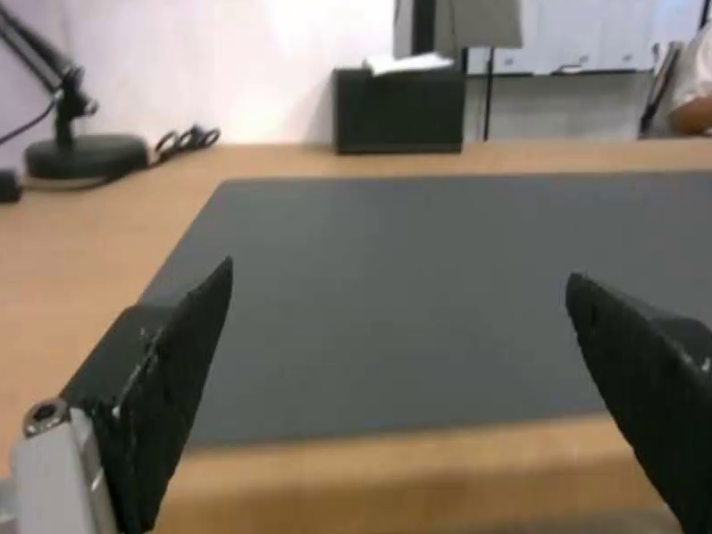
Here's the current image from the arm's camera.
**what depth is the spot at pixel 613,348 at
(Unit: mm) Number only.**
104

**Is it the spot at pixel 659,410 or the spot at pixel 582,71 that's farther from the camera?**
spot at pixel 582,71

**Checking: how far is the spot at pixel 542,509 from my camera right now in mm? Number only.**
180

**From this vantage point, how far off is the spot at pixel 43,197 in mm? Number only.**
486

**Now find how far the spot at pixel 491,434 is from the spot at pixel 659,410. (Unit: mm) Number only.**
105

